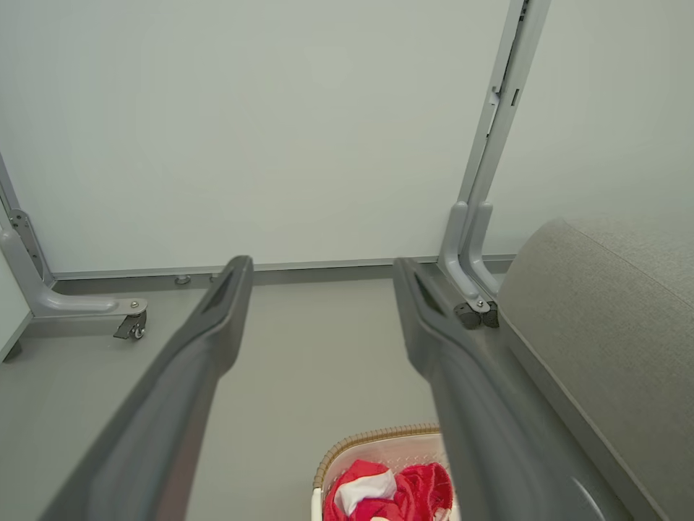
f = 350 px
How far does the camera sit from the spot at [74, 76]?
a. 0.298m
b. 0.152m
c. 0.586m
c
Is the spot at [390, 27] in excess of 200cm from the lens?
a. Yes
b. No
b
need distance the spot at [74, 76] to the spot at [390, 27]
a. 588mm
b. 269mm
a
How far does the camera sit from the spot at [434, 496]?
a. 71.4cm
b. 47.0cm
b
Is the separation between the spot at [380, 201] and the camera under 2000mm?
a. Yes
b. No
a
